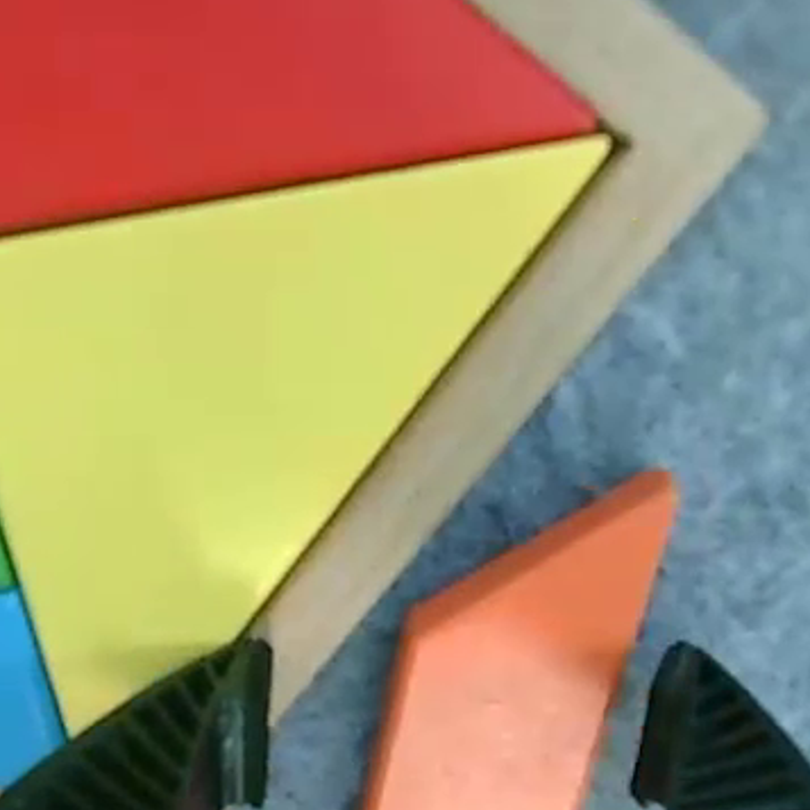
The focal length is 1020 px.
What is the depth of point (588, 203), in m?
0.097
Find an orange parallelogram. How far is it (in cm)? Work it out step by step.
Position in the image: (507, 711)
Edge pixels: (392, 681), (597, 747)
Size in pixels = √((597 − 392)² + (747 − 681)²) = 215 px
Physical size ≈ 2.6 cm
Distance = focal length × physical size ÷ size in pixels = 1020 × 2.6 ÷ 215 = 12.3 cm
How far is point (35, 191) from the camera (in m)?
0.097
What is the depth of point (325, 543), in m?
0.111
